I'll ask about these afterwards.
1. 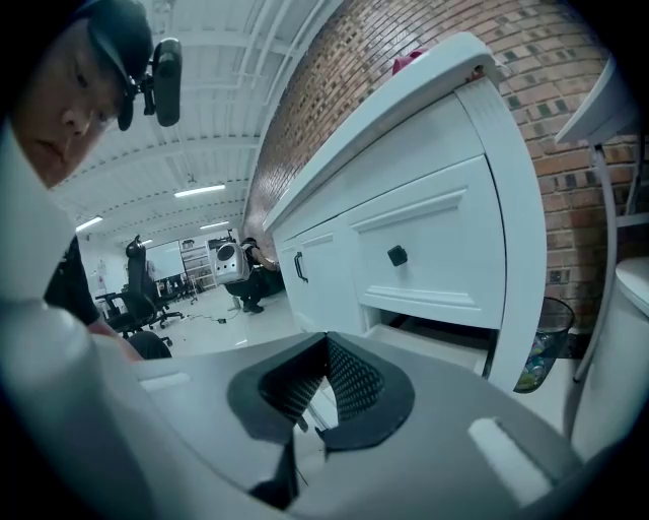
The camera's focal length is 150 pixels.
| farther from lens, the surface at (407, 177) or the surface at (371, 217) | the surface at (371, 217) |
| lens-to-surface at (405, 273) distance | 24.5 centimetres |
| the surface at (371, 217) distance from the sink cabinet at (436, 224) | 11.4 centimetres |
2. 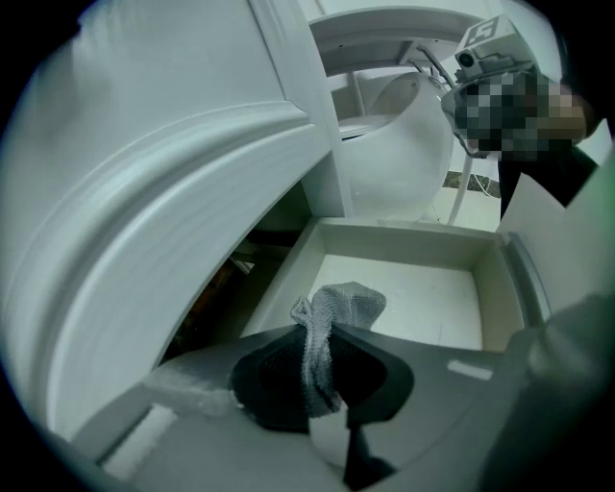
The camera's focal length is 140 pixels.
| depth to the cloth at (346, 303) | 11.4 centimetres |
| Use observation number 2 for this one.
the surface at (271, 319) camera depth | 12.2 centimetres |
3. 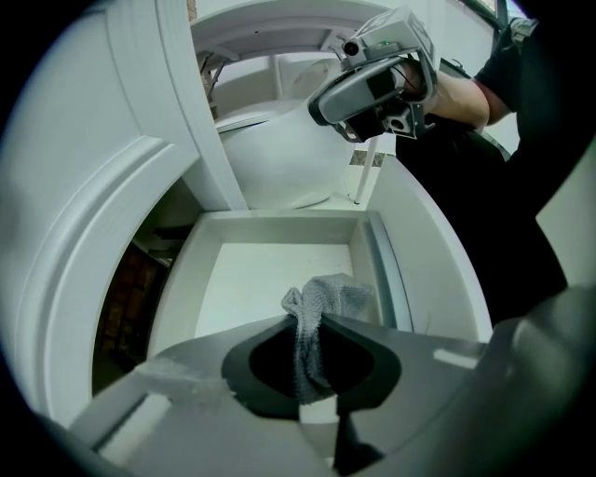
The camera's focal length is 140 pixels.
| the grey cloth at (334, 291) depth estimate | 11.6 centimetres |
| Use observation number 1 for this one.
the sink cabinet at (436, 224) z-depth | 18.1 centimetres |
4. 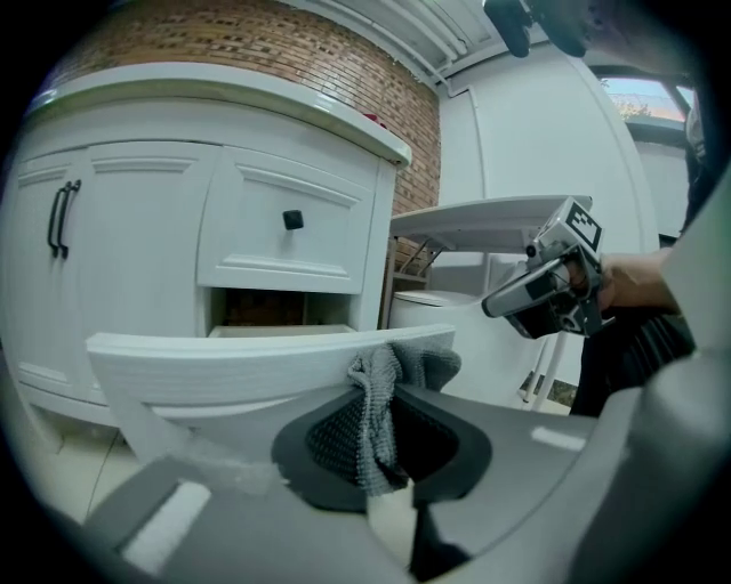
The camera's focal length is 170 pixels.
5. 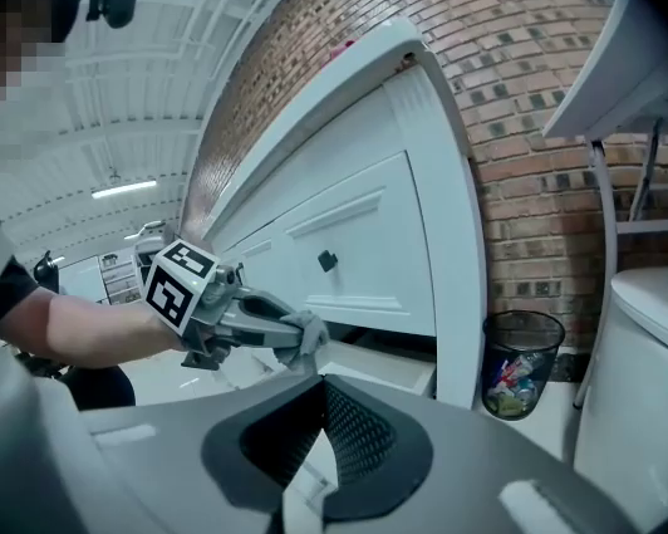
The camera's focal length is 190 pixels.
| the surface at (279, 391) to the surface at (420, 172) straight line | 22.2 centimetres |
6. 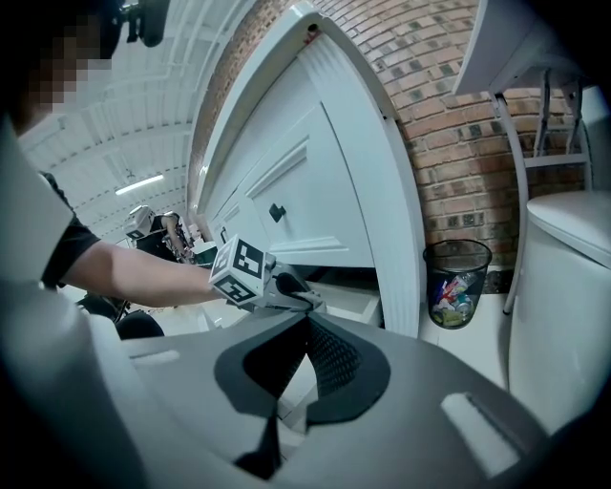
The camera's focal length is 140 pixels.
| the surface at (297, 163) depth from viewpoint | 19.3 centimetres |
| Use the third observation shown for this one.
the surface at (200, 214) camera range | 18.5 centimetres |
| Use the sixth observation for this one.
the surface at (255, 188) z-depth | 28.1 centimetres |
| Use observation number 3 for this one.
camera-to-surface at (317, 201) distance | 67.4 centimetres |
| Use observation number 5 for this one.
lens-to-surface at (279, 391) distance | 8.0 centimetres |
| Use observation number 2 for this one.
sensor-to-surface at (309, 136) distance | 8.7 centimetres |
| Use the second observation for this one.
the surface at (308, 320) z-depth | 9.8 centimetres |
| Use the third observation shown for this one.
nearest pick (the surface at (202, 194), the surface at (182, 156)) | the surface at (182, 156) |
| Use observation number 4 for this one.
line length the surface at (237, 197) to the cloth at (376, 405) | 31.3 centimetres |
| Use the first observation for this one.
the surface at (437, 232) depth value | 18.3 centimetres |
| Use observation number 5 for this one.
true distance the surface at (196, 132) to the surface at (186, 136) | 34.7 centimetres |
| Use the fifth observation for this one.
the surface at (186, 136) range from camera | 223.0 centimetres |
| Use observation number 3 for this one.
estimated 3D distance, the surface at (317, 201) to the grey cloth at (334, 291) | 60.9 centimetres |
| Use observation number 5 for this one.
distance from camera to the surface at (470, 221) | 16.0 centimetres |
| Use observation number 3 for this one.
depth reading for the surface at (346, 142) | 46.8 centimetres |
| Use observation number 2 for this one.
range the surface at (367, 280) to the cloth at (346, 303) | 7.1 centimetres |
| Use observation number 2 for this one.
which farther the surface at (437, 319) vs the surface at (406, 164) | the surface at (406, 164) |
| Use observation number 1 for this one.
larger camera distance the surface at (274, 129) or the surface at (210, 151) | the surface at (210, 151) |
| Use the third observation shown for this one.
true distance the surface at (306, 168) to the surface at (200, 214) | 43.2 centimetres |
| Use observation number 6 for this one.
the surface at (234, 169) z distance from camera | 31.8 centimetres |
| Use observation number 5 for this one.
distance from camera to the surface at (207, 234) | 70.0 centimetres |
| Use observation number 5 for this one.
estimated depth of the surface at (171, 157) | 252.9 centimetres |
